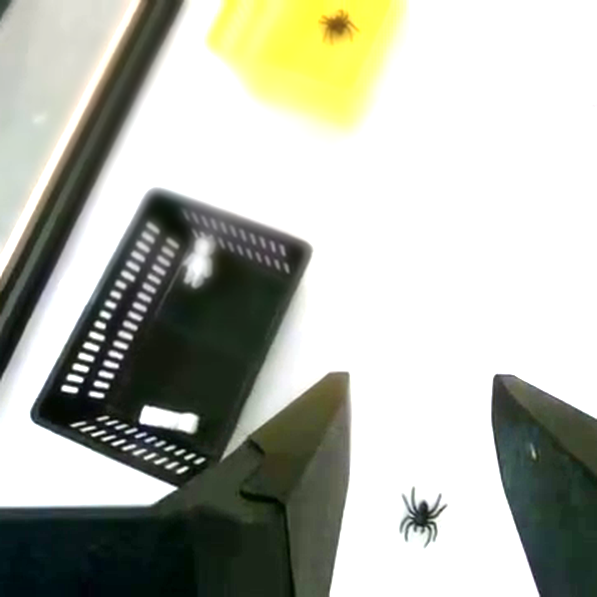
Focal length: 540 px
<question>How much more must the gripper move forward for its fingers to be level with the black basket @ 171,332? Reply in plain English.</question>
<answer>Close to 23.8cm.</answer>
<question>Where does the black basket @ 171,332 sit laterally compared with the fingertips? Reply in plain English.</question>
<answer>For the black basket @ 171,332: 14.9cm left.</answer>
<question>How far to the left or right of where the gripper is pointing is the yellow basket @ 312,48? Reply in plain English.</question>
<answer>From here, 6.0cm left.</answer>
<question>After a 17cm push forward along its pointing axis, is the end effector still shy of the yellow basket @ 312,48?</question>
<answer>Yep.</answer>
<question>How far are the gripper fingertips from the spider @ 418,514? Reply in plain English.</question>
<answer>About 25.3cm from the spider @ 418,514.</answer>
